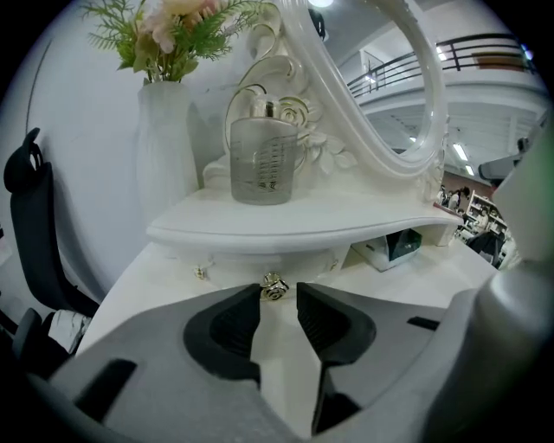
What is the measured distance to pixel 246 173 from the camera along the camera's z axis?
0.365 feet

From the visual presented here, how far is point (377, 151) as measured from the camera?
18.5cm

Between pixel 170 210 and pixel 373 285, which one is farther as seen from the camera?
pixel 373 285

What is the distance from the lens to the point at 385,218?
112 mm

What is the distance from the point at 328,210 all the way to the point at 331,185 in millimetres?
112

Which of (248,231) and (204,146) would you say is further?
(204,146)

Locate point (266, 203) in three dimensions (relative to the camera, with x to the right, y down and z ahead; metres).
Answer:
(-0.010, -0.016, 0.122)

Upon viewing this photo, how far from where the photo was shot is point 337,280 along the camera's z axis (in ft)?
0.506

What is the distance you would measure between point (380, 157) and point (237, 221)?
26.9 cm

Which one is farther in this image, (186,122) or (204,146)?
(204,146)

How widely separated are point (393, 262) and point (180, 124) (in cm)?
36.4

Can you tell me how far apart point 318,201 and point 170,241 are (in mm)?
147

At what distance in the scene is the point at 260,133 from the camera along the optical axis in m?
0.098

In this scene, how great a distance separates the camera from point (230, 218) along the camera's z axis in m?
0.094

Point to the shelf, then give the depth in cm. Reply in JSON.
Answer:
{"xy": [285, 228], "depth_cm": 8.5}

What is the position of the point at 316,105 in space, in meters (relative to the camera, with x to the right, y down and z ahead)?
(0.058, -0.168, 0.151)

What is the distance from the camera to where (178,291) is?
124 millimetres

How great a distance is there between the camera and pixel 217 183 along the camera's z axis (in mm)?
182

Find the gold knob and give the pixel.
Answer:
(273, 283)
